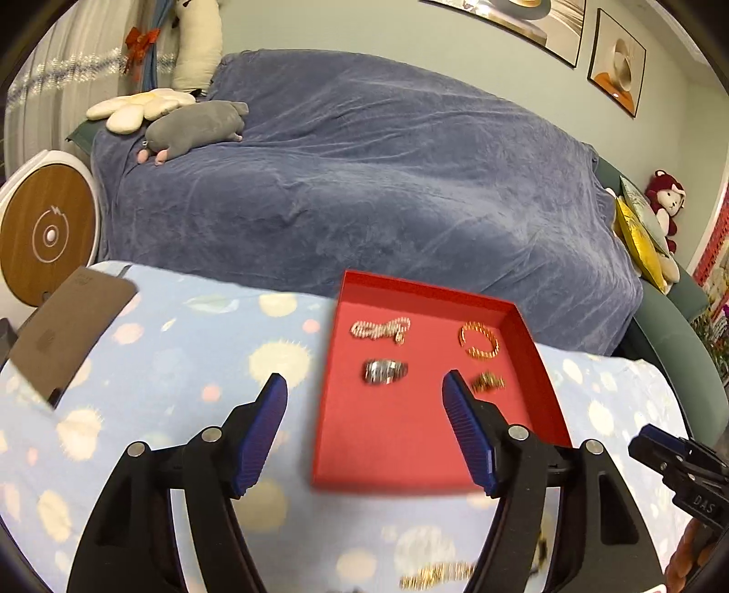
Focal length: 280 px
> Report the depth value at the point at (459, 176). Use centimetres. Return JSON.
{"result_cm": 95.0}
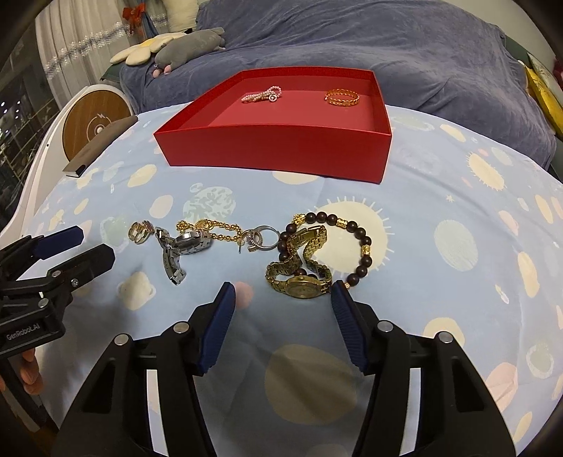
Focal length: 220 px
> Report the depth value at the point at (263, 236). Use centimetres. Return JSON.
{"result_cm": 15.9}
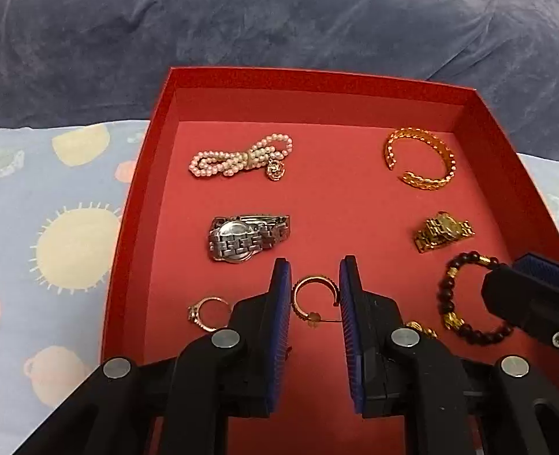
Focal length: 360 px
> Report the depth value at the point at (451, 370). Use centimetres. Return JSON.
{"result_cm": 6.6}
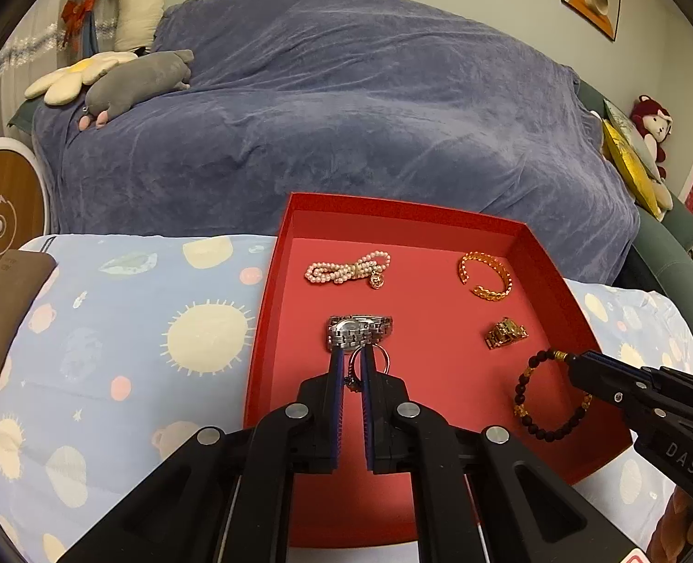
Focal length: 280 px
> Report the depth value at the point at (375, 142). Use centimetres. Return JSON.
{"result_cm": 58.5}
